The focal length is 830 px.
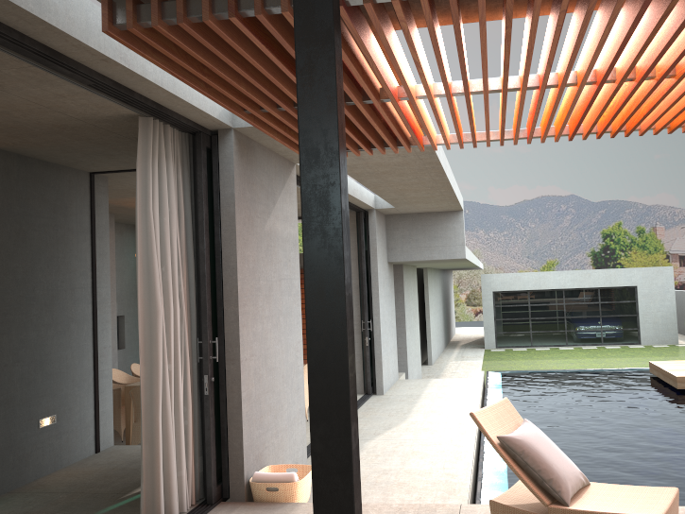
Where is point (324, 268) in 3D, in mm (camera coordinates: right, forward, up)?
(-53, 2462, -34)

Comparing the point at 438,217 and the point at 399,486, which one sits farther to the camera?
the point at 438,217

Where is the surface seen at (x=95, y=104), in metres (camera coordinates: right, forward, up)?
(-1.69, 5.65, 1.05)

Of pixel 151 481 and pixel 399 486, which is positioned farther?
pixel 399 486

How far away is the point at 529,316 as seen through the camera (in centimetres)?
3120

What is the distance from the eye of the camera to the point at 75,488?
7236 mm

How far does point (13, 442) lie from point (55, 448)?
72 centimetres

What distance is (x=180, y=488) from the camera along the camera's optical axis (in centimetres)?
628

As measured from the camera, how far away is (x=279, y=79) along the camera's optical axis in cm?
450

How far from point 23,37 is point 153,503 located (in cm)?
340

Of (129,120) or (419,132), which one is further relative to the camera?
(419,132)

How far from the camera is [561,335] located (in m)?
31.0

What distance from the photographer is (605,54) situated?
458cm

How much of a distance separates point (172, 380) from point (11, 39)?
2981 mm

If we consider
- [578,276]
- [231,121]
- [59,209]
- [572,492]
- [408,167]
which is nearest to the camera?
[572,492]

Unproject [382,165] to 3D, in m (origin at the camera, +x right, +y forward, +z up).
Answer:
(0.44, 9.33, 1.02)

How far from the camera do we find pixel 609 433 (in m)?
10.5

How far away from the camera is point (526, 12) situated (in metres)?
3.92

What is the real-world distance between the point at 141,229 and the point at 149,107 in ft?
3.02

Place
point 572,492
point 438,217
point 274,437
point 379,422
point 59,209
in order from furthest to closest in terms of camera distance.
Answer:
point 438,217 > point 379,422 > point 59,209 > point 274,437 > point 572,492

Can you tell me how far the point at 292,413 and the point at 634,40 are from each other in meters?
5.16

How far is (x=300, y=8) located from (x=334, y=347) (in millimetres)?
1022

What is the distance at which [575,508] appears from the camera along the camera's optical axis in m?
5.06
